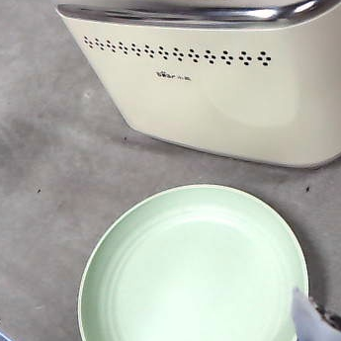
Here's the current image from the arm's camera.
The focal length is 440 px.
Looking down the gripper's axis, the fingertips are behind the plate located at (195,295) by 22.6 centimetres.
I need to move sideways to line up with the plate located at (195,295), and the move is 4.5 centimetres right.
